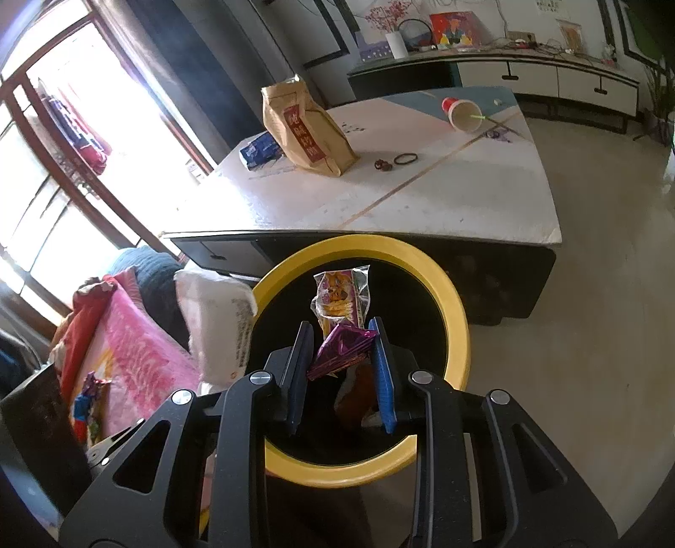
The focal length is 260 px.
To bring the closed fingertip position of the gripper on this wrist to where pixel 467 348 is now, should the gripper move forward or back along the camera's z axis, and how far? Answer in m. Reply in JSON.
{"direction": "forward", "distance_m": 0.048}

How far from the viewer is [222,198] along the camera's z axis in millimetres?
821

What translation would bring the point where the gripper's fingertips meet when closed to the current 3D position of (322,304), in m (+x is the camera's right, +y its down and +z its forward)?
(-0.010, -0.016, 0.021)

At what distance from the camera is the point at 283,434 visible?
0.213 ft

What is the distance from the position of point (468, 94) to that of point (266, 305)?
32.70 inches

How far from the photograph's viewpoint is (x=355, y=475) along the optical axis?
15.4cm

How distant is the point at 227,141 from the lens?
1.571 metres

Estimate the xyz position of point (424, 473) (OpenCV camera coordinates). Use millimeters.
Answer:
(21, 50, 47)

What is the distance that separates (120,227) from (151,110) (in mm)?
888

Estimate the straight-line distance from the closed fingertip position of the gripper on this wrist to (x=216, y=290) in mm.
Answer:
88

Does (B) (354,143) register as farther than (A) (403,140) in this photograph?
Yes

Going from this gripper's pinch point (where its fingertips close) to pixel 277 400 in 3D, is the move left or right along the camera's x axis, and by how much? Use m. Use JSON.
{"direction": "left", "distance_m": 0.020}

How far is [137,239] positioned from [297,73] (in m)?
1.718

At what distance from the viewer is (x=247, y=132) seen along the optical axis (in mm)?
1691

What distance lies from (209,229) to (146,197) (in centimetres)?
207.1

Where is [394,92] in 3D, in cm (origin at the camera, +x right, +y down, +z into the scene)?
(35.4, -110.6, 133.5)

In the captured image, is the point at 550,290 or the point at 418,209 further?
the point at 550,290

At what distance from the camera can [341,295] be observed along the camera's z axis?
0.508ft

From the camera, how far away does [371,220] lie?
0.441 metres

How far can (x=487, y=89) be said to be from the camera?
59.4cm

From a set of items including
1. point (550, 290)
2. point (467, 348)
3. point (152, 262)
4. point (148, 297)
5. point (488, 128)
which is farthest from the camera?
point (152, 262)

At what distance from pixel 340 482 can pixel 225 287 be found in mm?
173

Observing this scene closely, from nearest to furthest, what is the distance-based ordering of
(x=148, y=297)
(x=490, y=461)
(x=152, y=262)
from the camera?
(x=490, y=461), (x=148, y=297), (x=152, y=262)

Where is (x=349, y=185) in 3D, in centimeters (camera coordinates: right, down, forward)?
(2.4, -17.5, 53.2)

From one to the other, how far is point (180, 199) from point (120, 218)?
1.379 meters

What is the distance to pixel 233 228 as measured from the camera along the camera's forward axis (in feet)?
2.120
